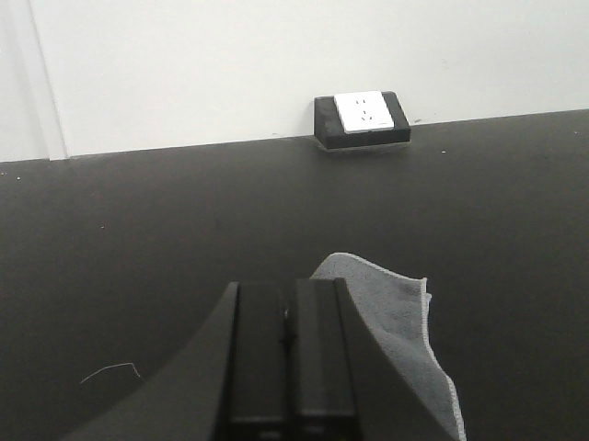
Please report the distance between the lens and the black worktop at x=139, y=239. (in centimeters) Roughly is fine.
Depth: 50cm.
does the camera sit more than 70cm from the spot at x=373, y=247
No.
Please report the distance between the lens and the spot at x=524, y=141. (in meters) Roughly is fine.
Roughly 0.75m.
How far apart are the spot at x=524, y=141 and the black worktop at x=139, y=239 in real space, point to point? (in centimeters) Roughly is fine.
approx 63cm
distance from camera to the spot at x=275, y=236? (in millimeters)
Somewhere near 494mm.
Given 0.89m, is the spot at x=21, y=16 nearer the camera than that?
Yes.
